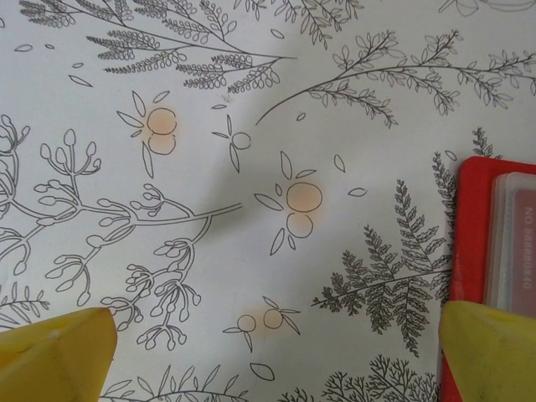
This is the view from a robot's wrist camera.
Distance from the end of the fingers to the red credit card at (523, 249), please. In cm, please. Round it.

roughly 9 centimeters

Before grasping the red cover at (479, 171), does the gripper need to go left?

no

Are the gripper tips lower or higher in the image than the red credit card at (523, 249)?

The gripper tips are lower in the image.

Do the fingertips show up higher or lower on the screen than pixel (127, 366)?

The fingertips are higher in the camera image.

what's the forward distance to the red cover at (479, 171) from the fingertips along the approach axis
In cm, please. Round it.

Looks like 4 centimeters.

